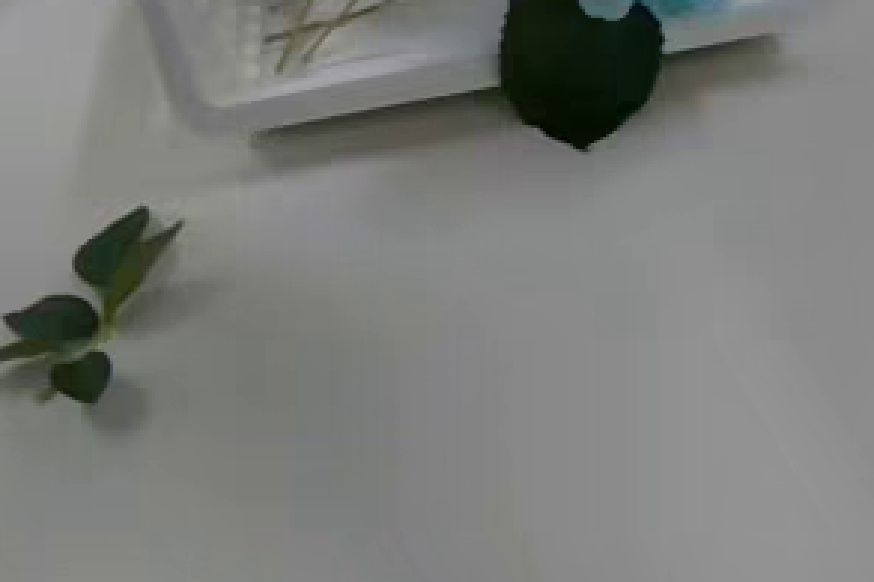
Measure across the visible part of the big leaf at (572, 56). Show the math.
True size: about 8.3 cm
Edges: (509, 16), (645, 102)
Apparent size = sqrt((645 - 509)^2 + (102 - 16)^2) = 161 px
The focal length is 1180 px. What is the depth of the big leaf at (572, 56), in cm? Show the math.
Distance = focal length * true size / apparent size = 1180 * 8.3 / 161 = 60.8 cm
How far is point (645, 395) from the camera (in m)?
0.480
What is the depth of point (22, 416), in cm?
53.4
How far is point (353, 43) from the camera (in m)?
0.711
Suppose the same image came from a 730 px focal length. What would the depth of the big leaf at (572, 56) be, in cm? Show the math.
Distance = focal length * true size / apparent size = 730 * 8.3 / 161 = 37.6 cm
